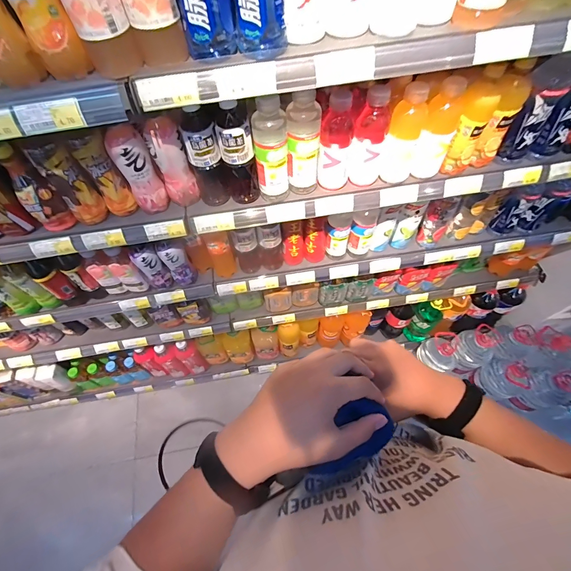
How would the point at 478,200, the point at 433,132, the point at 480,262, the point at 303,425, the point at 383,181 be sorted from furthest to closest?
the point at 480,262, the point at 478,200, the point at 383,181, the point at 433,132, the point at 303,425

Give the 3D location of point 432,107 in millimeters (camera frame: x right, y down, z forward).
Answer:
(273, -330, 597)

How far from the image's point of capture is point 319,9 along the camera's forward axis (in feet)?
1.493

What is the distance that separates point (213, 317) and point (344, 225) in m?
0.606

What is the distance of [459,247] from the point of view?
976 mm

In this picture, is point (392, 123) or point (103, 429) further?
point (103, 429)

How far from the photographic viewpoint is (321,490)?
0.943 feet

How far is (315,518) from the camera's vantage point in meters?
0.245

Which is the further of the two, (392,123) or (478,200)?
(478,200)

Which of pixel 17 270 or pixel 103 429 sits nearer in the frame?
pixel 17 270

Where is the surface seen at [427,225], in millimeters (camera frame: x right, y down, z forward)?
(402, -172, 912)

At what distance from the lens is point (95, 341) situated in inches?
44.05

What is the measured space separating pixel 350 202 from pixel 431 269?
1.648ft

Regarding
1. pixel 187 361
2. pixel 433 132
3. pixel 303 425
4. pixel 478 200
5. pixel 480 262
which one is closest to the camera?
pixel 303 425

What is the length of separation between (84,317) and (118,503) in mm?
968

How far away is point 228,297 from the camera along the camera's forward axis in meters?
1.093

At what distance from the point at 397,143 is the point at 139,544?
2.377ft

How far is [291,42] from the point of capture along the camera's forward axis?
0.473m

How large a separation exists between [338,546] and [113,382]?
1456 millimetres

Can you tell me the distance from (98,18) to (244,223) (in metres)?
0.396

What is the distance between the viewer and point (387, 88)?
22.26 inches

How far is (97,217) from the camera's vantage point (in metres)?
0.656

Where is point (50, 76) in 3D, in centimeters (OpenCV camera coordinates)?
(-33.4, -29.6, 44.4)
